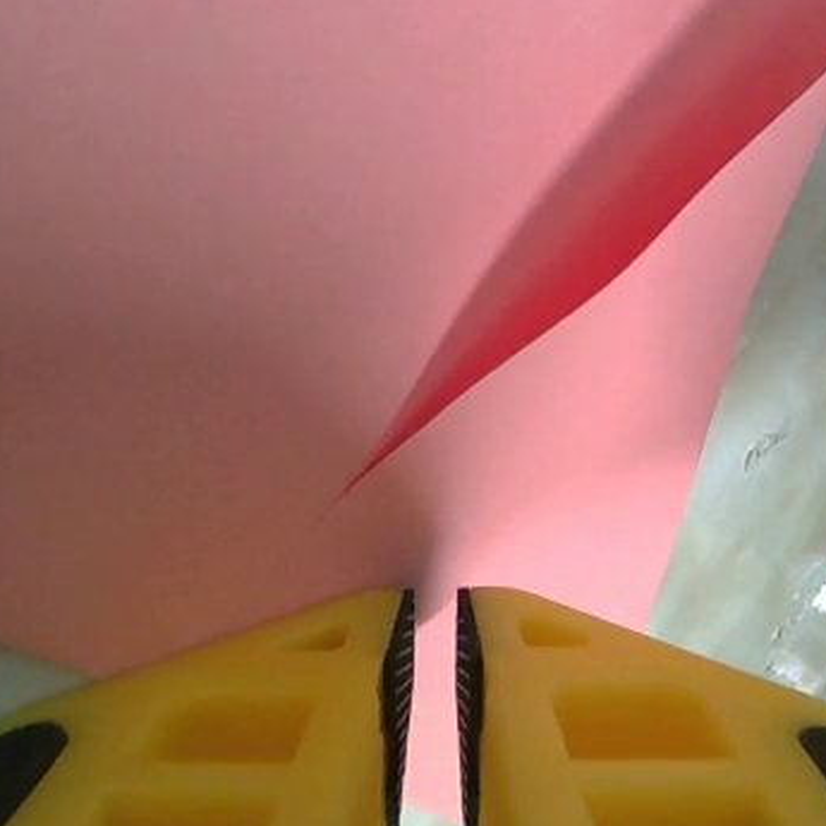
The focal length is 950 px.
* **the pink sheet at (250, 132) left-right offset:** left 12 mm
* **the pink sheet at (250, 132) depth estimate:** 62 mm
